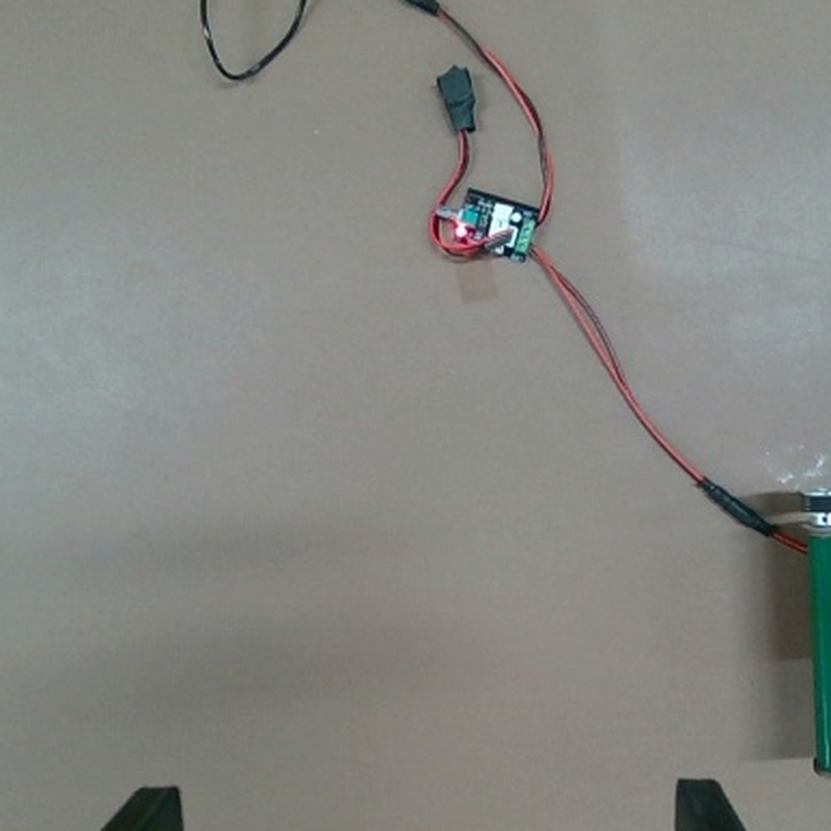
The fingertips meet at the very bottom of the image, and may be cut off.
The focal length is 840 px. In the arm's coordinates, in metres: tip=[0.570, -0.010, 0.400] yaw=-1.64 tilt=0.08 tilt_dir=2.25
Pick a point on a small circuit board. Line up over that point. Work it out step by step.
Small circuit board: pixel (487, 214)
Where the gripper would land: (505, 493)
Offset right in the image ≈ -0.009 m
Offset up in the image ≈ 0.184 m
Image right, in the arm's axes = (cos(yaw), sin(yaw)) = (cos(-1.64), sin(-1.64)) = (-0.069, -0.998)
Image up, in the arm's axes = (-sin(yaw), cos(yaw)) = (0.998, -0.069)
Move = offset right × image right + offset up × image up = -0.009 × (-0.069, -0.998) + 0.184 × (0.998, -0.069) = (0.184, -0.004) m
Goal = tip + move = (0.570, -0.010) + (0.184, -0.004) = (0.754, -0.014) m
Length of the move = √(0.184² + (-0.004)²) = 0.184 m
Lined up before the move (within 0.02 m)? 0.184 ≥ 0.02, so no
